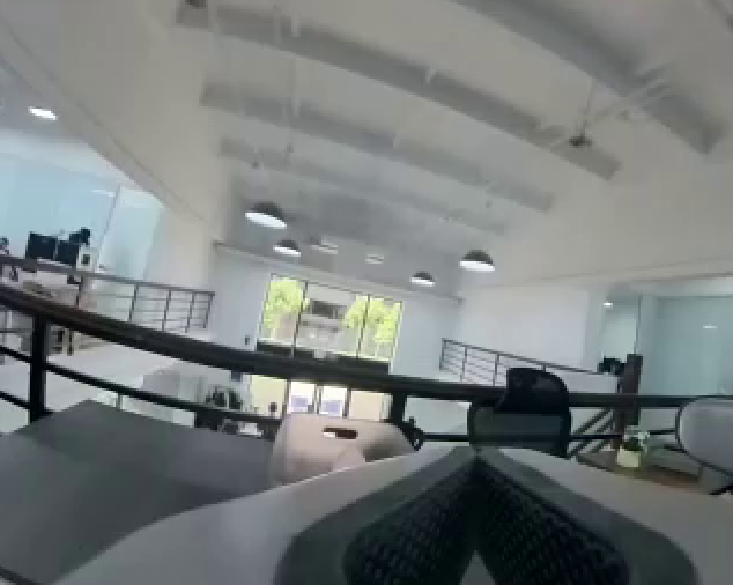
Length of the straight line joining the basket at (334, 447) and the spot at (558, 269)? A rough figure will do.
=> 4.9 meters
How far does the camera sit from the basket at (334, 447)? A rough figure will do.
=> 0.8 meters
Which is the more faraway one, the spot at (283, 56) or the spot at (299, 297)?
=> The spot at (299, 297)
